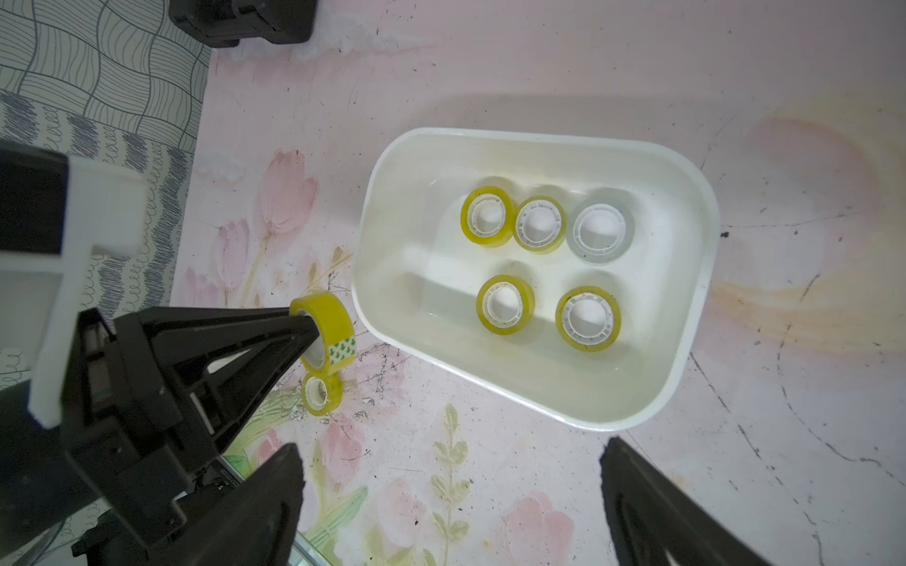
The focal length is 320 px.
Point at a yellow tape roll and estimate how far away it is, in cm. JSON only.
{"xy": [590, 319], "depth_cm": 25.1}
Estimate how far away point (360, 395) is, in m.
0.355
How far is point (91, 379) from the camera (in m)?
0.127
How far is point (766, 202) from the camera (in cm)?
20.8
